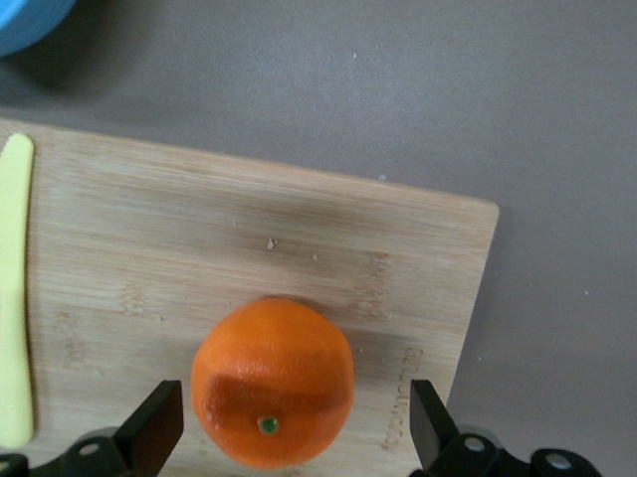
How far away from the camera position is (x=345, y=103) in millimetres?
197

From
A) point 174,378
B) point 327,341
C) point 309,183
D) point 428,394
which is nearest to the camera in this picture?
point 428,394

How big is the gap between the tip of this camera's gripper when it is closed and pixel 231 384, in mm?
28

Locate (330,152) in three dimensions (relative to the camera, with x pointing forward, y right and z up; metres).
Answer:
(0.202, 0.005, 0.047)

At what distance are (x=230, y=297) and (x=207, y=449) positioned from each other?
9.7cm

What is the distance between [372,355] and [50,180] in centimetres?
18.9

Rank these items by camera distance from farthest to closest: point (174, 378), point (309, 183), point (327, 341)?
point (174, 378)
point (309, 183)
point (327, 341)

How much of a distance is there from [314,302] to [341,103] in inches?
4.10

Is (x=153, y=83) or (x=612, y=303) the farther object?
(x=612, y=303)

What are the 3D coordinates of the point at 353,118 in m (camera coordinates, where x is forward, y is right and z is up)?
(0.199, 0.016, 0.064)

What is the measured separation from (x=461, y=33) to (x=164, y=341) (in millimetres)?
222

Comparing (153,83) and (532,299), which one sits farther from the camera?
(532,299)

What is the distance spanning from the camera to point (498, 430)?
0.240 m

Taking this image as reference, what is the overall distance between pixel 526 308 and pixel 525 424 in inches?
3.09

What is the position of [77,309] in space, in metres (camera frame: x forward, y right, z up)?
(0.205, -0.131, -0.036)

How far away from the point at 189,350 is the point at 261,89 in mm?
144

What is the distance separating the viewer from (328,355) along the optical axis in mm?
164

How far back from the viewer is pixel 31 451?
22.4cm

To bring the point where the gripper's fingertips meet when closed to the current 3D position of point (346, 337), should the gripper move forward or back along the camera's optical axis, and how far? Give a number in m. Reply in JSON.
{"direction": "forward", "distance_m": 0.046}

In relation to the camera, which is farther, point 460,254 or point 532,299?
point 532,299

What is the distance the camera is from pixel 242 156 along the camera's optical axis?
202 mm

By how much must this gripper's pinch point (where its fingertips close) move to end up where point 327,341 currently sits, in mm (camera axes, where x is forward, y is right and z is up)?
(6, 13, 19)

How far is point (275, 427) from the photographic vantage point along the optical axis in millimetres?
153

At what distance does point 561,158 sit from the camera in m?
0.204

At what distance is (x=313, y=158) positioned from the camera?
20.3cm

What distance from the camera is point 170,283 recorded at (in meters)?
0.202

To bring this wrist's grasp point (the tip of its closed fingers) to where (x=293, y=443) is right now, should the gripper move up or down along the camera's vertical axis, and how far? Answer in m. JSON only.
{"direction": "down", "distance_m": 0.020}
